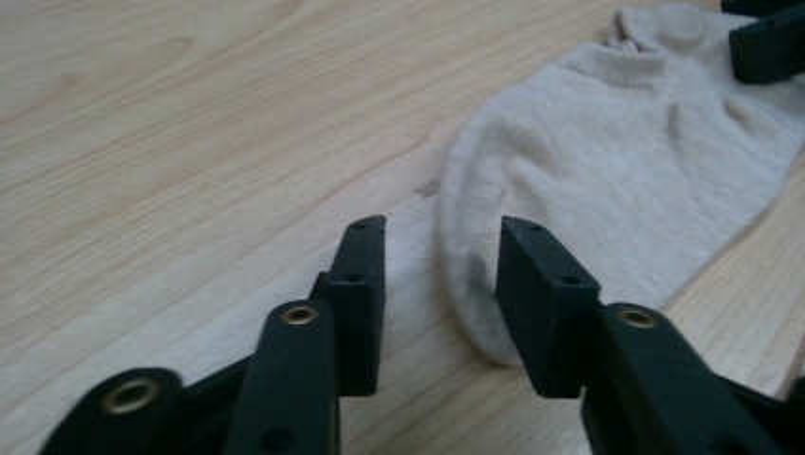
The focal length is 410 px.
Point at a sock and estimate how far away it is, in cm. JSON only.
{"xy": [633, 150], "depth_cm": 14.2}
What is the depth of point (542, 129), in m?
0.13
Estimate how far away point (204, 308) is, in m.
0.11
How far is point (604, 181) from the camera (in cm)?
13.5
